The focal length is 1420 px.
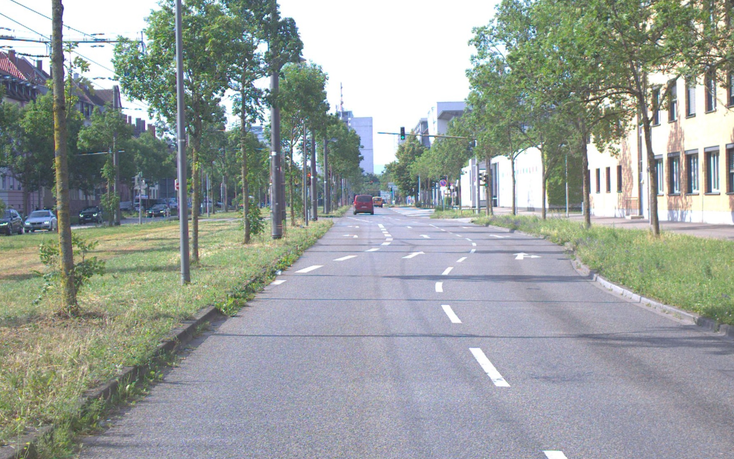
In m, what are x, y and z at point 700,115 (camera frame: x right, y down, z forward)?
(15.42, -5.23, 65.66)

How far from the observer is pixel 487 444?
9.07 meters

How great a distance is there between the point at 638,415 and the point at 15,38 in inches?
1602

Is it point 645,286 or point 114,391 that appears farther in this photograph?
point 645,286

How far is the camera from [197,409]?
10539mm

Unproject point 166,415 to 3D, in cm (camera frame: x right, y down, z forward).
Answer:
(-144, 133, 1023)

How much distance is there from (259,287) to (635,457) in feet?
48.1

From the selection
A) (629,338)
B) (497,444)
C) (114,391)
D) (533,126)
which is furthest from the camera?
(533,126)

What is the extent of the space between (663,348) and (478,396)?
4.50m

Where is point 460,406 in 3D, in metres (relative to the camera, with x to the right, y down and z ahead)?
(0.70, 1.32, 10.71)

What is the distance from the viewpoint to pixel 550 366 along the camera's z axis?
13.4 m

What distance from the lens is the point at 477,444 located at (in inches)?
358

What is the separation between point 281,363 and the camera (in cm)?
1365

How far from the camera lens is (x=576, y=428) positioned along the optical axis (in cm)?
976

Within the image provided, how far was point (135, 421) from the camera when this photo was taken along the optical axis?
32.3 ft

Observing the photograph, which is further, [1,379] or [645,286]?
[645,286]

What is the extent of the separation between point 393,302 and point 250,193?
21.3m

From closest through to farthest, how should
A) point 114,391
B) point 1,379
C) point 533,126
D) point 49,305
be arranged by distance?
point 114,391
point 1,379
point 49,305
point 533,126

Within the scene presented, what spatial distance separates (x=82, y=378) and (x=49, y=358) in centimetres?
108

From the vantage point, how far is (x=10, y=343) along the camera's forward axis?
13290 mm

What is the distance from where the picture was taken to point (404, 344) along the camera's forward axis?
15.2 metres

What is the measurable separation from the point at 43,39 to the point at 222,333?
33475 millimetres

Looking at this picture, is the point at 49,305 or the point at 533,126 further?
the point at 533,126
